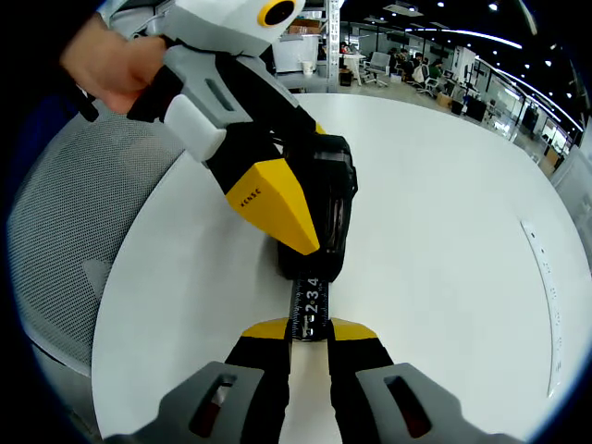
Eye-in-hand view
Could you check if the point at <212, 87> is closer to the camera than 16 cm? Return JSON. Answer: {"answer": true}
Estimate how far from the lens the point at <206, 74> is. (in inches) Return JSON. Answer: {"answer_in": 2.6}
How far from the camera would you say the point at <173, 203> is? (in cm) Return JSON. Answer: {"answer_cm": 20.8}
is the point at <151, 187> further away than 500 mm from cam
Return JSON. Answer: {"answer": false}
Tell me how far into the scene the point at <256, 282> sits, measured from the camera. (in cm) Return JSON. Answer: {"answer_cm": 14.5}
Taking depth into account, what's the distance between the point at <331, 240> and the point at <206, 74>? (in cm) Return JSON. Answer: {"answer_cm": 11.4}
